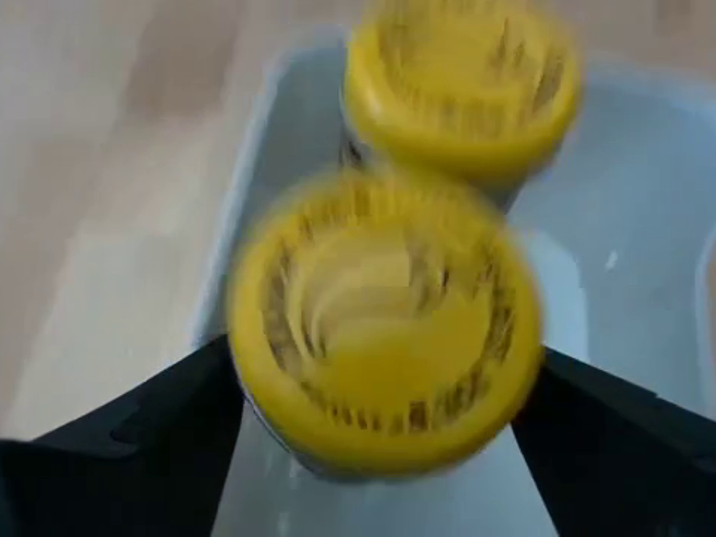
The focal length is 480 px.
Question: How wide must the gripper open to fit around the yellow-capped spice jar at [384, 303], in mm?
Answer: 46

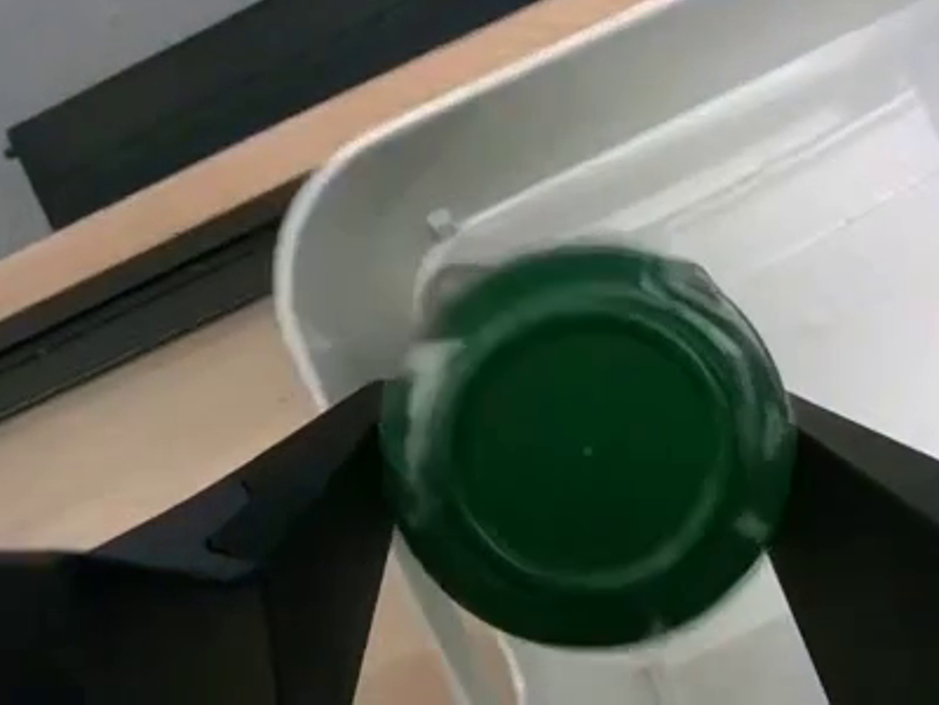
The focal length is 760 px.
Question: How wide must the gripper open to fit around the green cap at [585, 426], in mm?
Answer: 44

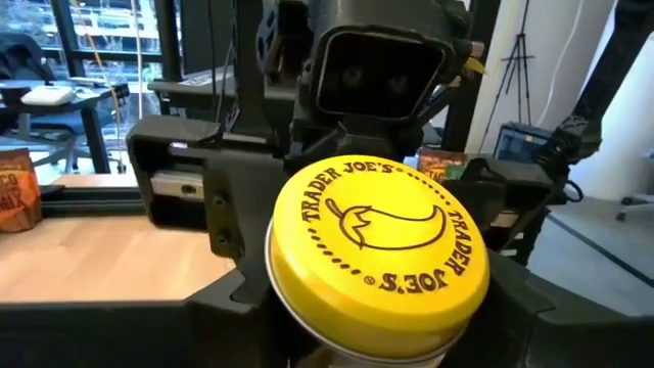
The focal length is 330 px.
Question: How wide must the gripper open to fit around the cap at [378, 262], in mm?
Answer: 45

